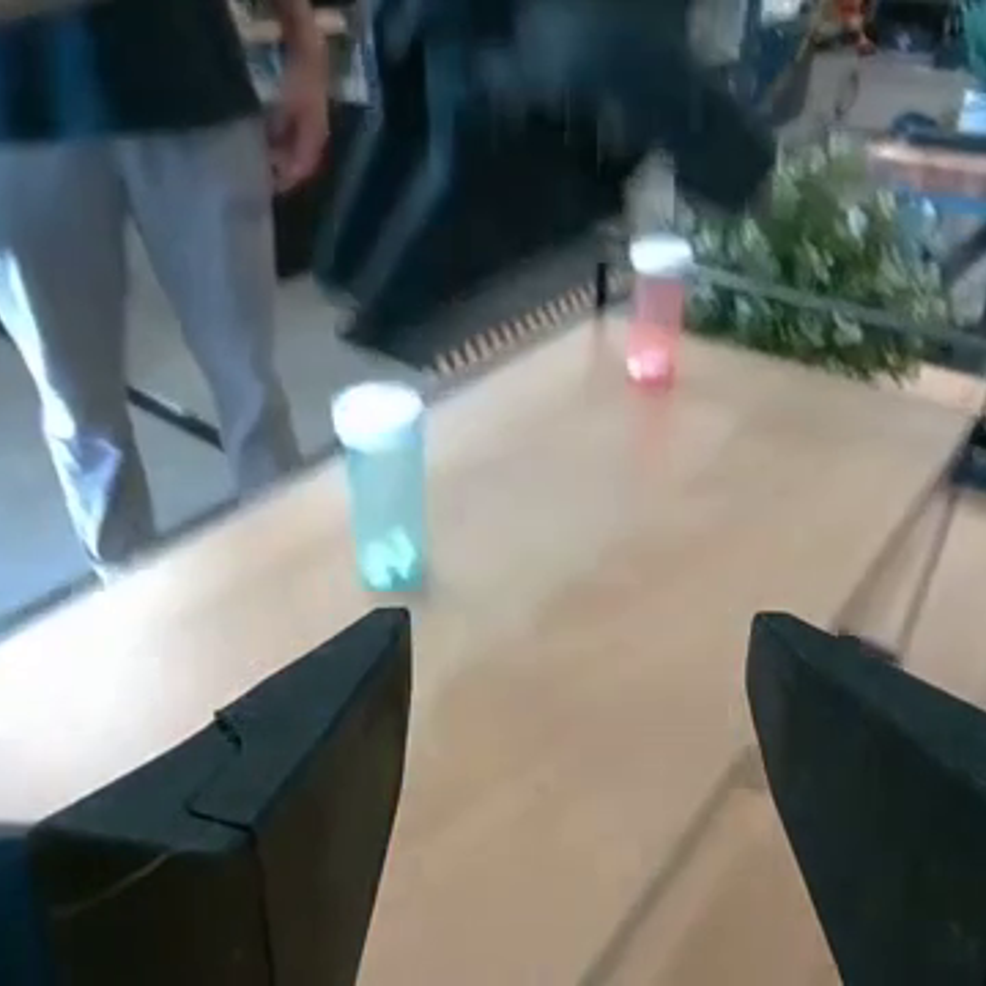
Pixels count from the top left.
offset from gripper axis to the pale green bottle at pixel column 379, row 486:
Left: 5.1 cm, down: 3.1 cm.
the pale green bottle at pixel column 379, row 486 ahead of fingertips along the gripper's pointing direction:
15.4 cm.
